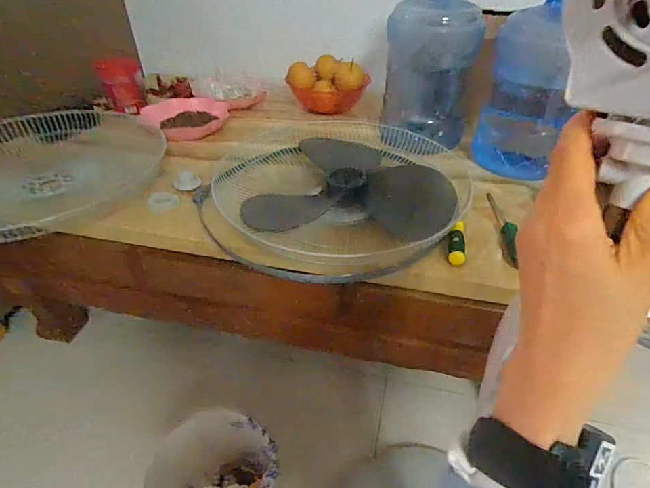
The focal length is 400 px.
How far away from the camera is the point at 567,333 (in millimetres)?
184

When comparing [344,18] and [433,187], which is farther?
[344,18]

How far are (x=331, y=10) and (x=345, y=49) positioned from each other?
13.8 cm

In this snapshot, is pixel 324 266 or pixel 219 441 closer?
pixel 324 266

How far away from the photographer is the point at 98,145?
3.426 ft

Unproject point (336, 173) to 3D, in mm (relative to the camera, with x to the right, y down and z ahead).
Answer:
(21, -126, 713)

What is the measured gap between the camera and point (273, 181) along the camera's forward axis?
2.678 ft

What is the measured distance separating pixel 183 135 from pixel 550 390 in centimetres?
95.3

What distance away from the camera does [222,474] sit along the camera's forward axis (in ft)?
2.542

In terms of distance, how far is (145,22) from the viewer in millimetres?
1304

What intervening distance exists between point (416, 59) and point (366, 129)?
23.2 centimetres

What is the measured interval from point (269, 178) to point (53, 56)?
857 mm

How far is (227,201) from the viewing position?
716 millimetres

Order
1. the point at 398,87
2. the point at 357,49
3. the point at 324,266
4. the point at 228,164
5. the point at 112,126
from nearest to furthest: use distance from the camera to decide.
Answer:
the point at 324,266, the point at 228,164, the point at 398,87, the point at 112,126, the point at 357,49

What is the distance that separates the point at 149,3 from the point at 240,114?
1.883 feet

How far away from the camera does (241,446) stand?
32.39 inches

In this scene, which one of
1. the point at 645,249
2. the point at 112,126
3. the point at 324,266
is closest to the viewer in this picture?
the point at 645,249

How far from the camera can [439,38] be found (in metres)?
0.819

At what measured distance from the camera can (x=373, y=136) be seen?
40.72 inches

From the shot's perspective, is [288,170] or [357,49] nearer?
[288,170]

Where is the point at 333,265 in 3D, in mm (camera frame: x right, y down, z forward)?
(15, 35, 657)

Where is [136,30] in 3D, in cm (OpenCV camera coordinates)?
(-59.9, -68.4, 130.9)

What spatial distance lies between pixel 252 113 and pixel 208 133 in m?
0.152
